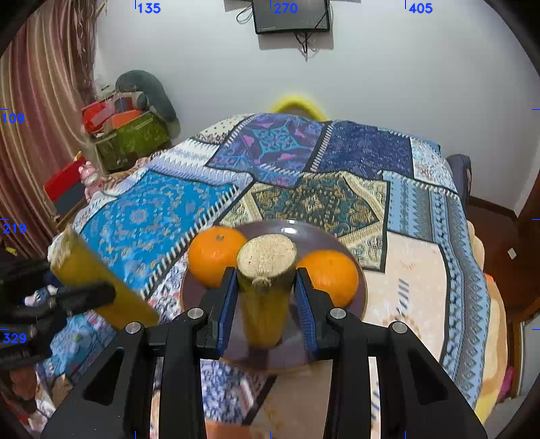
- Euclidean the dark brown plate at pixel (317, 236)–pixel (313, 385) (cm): 17.4
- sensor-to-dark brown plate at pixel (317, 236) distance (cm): 25.6
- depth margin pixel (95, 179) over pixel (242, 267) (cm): 59.0
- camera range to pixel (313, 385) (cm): 14.0
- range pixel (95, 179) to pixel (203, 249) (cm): 87.4
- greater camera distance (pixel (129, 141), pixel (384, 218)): pixel (129, 141)
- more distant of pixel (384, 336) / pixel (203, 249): pixel (203, 249)
